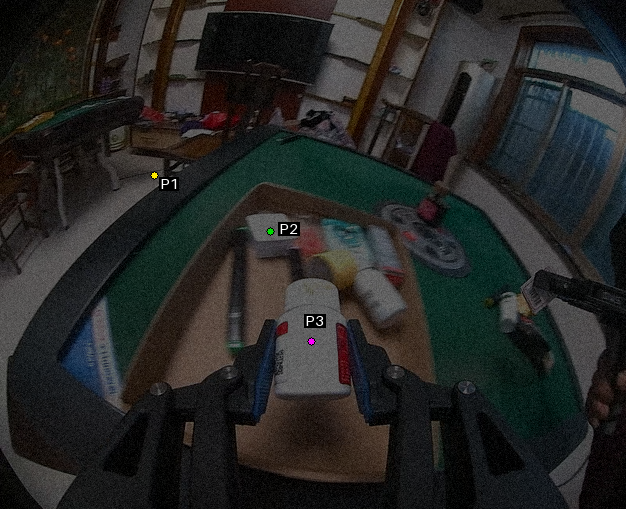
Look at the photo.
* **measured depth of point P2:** 0.251 m
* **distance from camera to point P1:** 1.696 m
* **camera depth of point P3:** 0.097 m
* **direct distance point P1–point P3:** 2.277 m
